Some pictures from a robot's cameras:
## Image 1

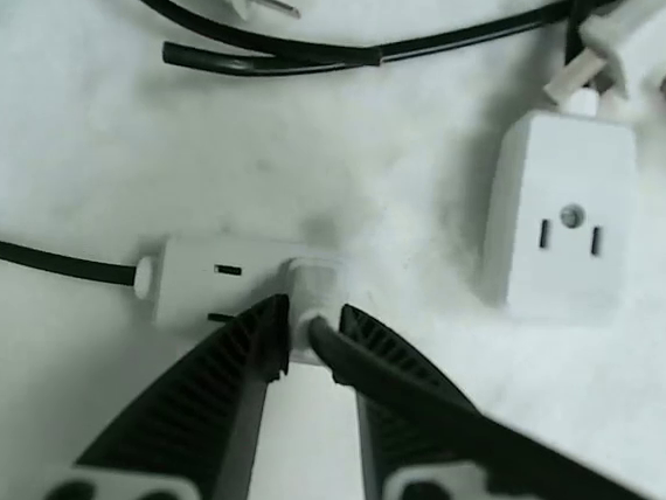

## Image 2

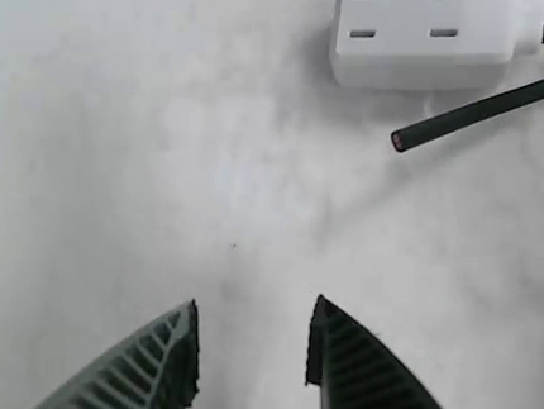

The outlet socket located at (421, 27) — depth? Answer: approx. 158 mm
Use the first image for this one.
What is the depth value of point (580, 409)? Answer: approx. 139 mm
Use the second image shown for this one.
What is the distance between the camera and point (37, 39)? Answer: approx. 211 mm
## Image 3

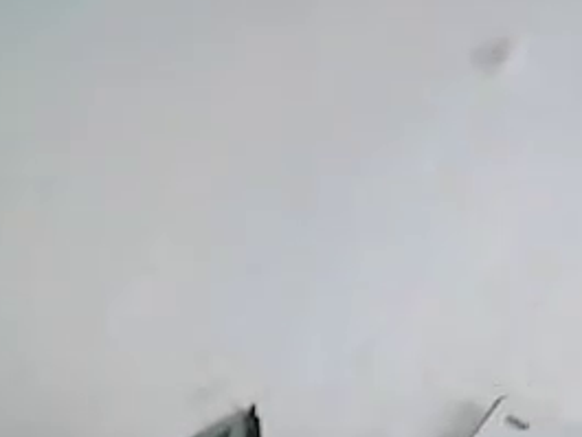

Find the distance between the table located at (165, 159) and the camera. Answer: approx. 380 mm
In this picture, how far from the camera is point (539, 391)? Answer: approx. 283 mm
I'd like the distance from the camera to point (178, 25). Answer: approx. 443 mm
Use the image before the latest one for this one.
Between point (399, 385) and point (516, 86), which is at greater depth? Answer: point (516, 86)
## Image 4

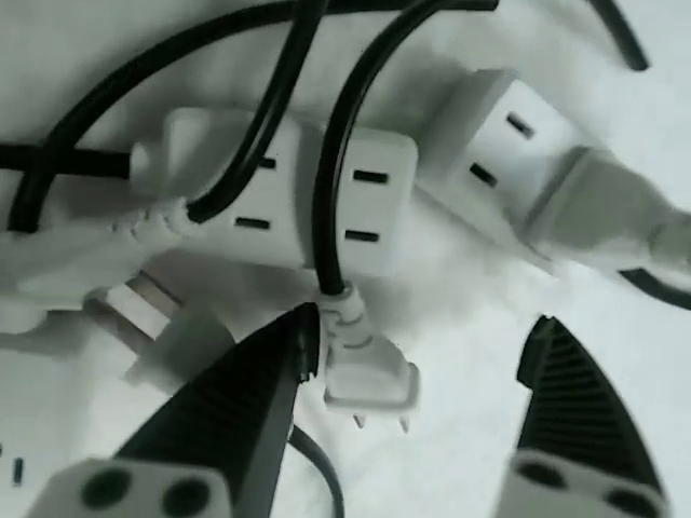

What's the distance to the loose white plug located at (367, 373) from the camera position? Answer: approx. 116 mm
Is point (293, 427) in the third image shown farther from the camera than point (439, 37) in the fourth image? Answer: yes
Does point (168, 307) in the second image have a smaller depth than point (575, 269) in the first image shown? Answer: no
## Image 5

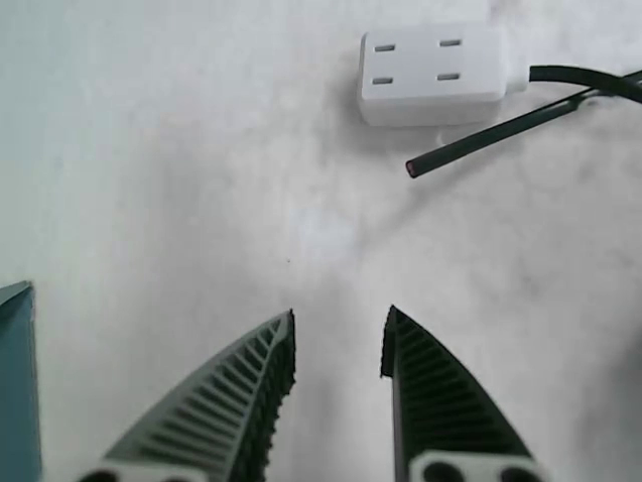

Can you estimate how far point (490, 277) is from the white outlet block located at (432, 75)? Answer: approx. 69 mm
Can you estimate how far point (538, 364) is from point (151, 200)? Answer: approx. 158 mm
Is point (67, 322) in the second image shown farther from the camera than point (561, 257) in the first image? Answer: yes
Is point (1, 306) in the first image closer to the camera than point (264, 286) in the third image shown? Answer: yes
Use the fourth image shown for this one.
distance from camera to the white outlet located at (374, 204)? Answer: approx. 105 mm
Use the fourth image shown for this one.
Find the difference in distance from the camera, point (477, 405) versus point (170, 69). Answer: approx. 41 mm
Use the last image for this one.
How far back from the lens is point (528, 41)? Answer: approx. 159 mm
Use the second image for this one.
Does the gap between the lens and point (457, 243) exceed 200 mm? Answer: no
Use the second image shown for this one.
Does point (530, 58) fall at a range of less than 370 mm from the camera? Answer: yes
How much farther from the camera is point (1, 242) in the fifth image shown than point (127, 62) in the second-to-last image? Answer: 107 mm
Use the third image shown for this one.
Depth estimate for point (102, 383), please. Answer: approx. 308 mm
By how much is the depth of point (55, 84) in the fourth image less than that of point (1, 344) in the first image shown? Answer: 42 mm
